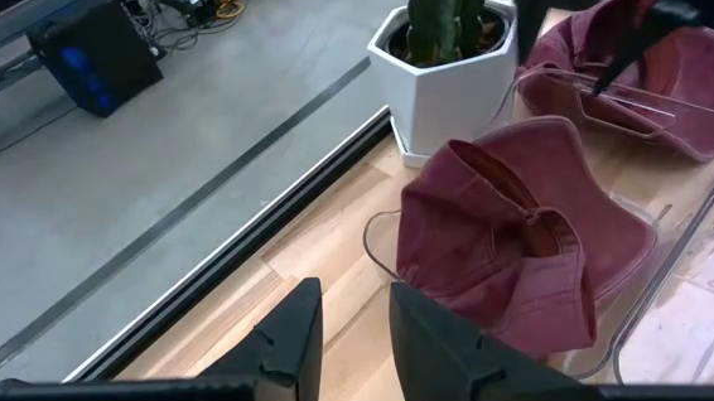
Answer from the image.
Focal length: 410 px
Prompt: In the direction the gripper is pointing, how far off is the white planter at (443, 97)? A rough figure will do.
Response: 296 millimetres

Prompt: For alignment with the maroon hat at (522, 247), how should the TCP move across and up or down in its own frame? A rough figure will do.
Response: Right 142 millimetres; down 65 millimetres

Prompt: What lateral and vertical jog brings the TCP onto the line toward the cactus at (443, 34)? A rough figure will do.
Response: Right 96 millimetres; up 93 millimetres

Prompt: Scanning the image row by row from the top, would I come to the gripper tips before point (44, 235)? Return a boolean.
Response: False

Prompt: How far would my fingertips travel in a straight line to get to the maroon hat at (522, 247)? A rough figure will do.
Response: 246 millimetres

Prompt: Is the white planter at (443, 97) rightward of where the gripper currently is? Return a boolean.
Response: True

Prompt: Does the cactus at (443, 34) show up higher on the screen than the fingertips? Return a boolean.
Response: True

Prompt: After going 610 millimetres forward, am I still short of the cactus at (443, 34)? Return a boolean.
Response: False

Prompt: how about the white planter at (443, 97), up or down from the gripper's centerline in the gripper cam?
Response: Up

